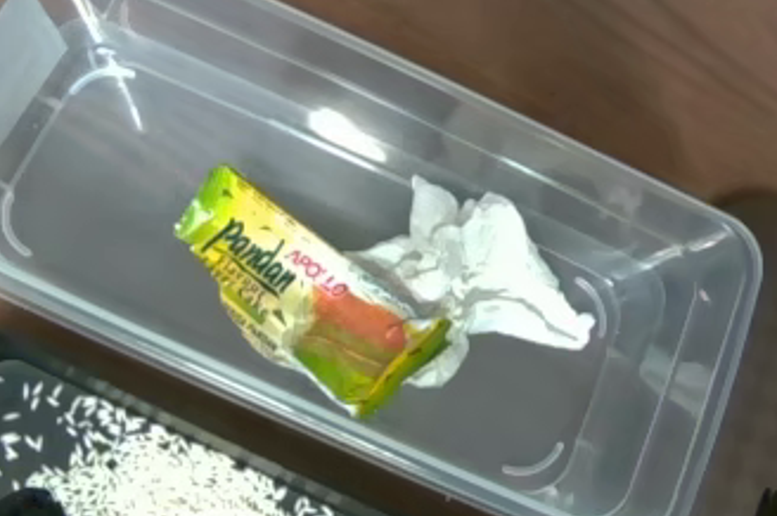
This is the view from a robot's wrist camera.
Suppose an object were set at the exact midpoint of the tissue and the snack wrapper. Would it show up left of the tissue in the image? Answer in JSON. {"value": "yes"}
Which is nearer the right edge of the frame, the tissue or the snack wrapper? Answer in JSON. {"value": "the tissue"}
